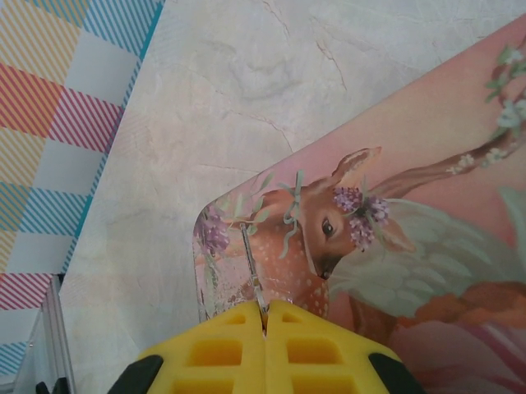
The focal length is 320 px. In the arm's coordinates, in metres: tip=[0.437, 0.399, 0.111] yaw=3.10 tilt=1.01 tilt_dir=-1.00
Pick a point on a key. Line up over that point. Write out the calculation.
Key: at (253, 267)
Where the gripper would land: (282, 318)
Error right in the picture ~ -0.012 m
Error up in the picture ~ 0.017 m
Picture right, in the arm's axes = (cos(yaw), sin(yaw)) = (cos(3.10), sin(3.10)) = (-0.999, 0.042)
Picture up, in the arm's axes = (-sin(yaw), cos(yaw)) = (-0.042, -0.999)
Move = error right * picture right + error up * picture up = -0.012 * (-0.999, 0.042) + 0.017 * (-0.042, -0.999) = (0.011, -0.017) m
Target = tip + move = (0.437, 0.399) + (0.011, -0.017) = (0.448, 0.382) m
Length of the move = sqrt(0.011**2 + (-0.017)**2) = 0.02025 m
Lined up already (within 0.02 m)? 0.02025 >= 0.02, so no
